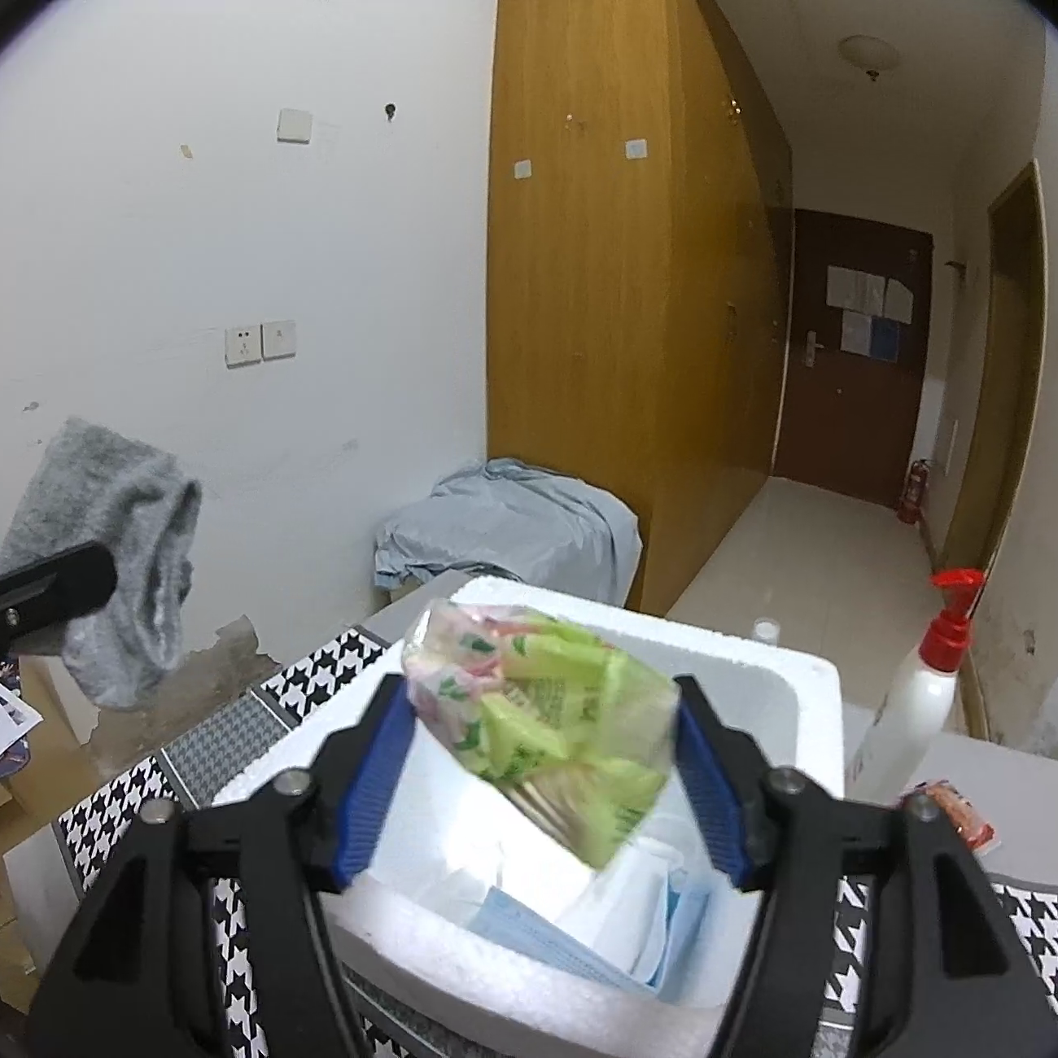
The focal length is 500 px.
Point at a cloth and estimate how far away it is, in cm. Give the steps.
Pixel: (539, 526)
Endpoints: (388, 520), (639, 537)
Apparent span = √((639 - 388)² + (537 - 520)²) = 252 px
Actual span ≈ 68.2 cm
Distance = focal length · actual span / apparent span = 500 · 68.2 / 252 = 135.3 cm
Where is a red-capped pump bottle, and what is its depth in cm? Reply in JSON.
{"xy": [914, 710], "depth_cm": 19.3}
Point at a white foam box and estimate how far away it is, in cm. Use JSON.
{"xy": [399, 931], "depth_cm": 9.1}
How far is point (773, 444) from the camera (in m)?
3.291
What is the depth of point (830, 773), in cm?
13.2
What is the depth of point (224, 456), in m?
0.888
